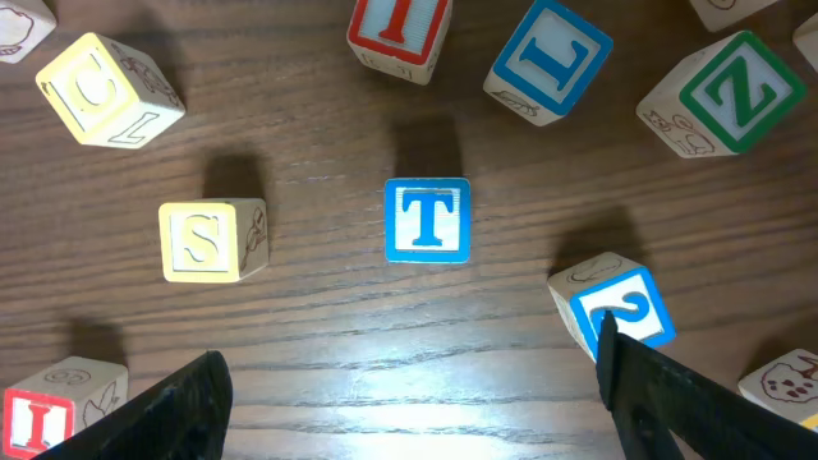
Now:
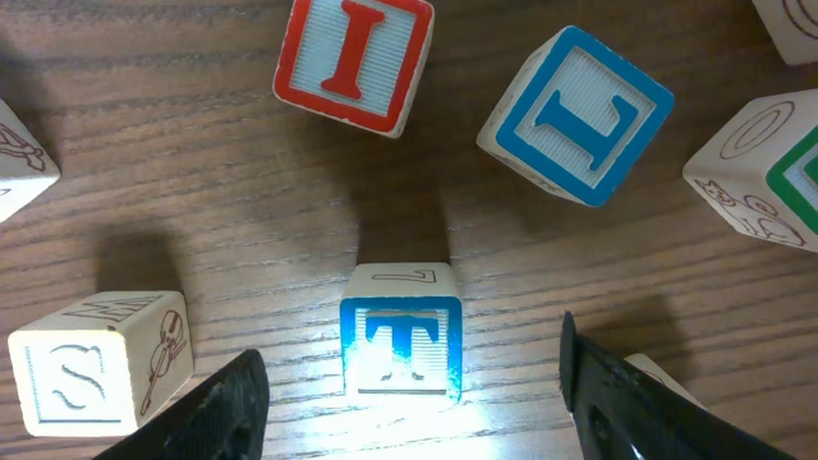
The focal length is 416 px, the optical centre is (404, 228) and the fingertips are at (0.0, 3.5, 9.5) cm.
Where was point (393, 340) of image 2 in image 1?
[421, 211]
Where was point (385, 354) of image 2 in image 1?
[415, 222]
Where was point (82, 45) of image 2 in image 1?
[209, 21]
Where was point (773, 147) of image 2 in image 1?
[686, 77]
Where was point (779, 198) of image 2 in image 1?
[689, 111]
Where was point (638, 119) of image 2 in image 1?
[589, 56]
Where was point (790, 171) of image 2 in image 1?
[696, 92]
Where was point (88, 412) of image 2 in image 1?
[206, 264]
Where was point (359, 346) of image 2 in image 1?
[398, 217]
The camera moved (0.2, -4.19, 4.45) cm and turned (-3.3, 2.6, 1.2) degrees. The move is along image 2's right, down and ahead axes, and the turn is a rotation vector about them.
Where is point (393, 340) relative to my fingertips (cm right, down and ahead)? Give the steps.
In image 1: (421, 211)
Lens distortion: small
Corrected for the turn = (421, 211) rotated by (3.3, -2.6, -1.2) degrees = (402, 187)
Parallax in y = 187 - 340 = -153 px
Pixels from centre = 187 - 228 = -41 px
Depth = (focal length * move down - pixels from centre * move ahead) / parallax = (416 * (-4.19) - (-41) * 4.45) / (-153) = (-1743.04 - (-182.45)) / (-153) = -1560.59 / (-153) = 10.2 cm
Right of the camera = (x - centre x) * depth / focal length = (393 - 404) * 10.2 / 416 = -0.3 cm
Down from the camera = (y - centre y) * depth / focal length = (340 - 228) * 10.2 / 416 = 2.7 cm
From the fingertips = (right, down, depth) - fingertips = (-0.3, 2.7, 10.2) - (0.0, 3.5, 9.5) = (-0.3, -0.8, 0.7) cm
Between the fingers? maybe
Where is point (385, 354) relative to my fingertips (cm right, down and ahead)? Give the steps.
In image 1: (415, 222)
Lens distortion: small
Corrected for the turn = (415, 222) rotated by (3.3, -2.6, -1.2) degrees = (396, 198)
Parallax in y = 198 - 354 = -156 px
Pixels from centre = 198 - 228 = -30 px
Depth = (focal length * move down - pixels from centre * move ahead) / parallax = (416 * (-4.19) - (-30) * 4.45) / (-156) = (-1743.04 - (-133.5)) / (-156) = -1609.54 / (-156) = 10.3 cm
Right of the camera = (x - centre x) * depth / focal length = (385 - 404) * 10.3 / 416 = -0.5 cm
Down from the camera = (y - centre y) * depth / focal length = (354 - 228) * 10.3 / 416 = 3.1 cm
From the fingertips = (right, down, depth) - fingertips = (-0.5, 3.1, 10.3) - (0.0, 3.5, 9.5) = (-0.5, -0.4, 0.8) cm
Between the fingers? maybe
